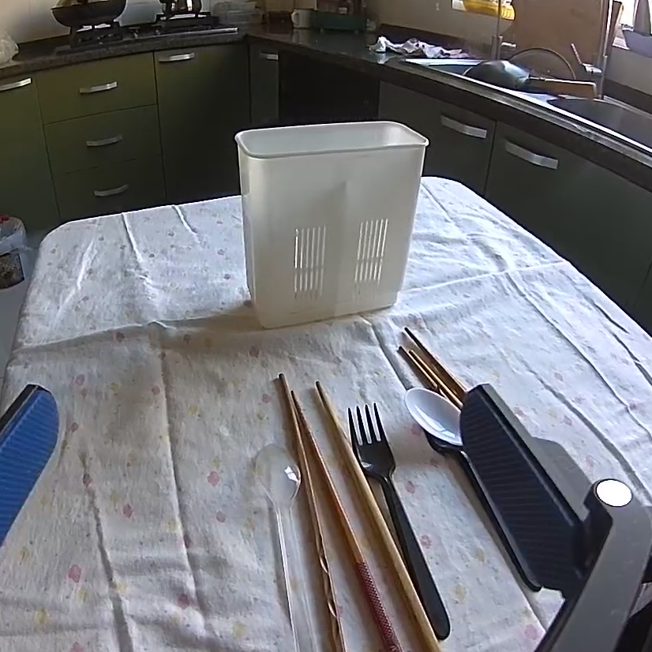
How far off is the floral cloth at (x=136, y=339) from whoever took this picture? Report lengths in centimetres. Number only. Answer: 40.2
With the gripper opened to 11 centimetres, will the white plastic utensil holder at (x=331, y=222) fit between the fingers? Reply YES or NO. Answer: NO
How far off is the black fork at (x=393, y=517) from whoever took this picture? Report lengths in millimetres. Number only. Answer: 253
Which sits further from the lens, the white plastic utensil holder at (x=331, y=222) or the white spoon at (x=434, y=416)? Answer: white plastic utensil holder
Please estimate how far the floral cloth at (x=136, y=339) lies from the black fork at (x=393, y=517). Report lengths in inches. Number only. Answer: 9.9
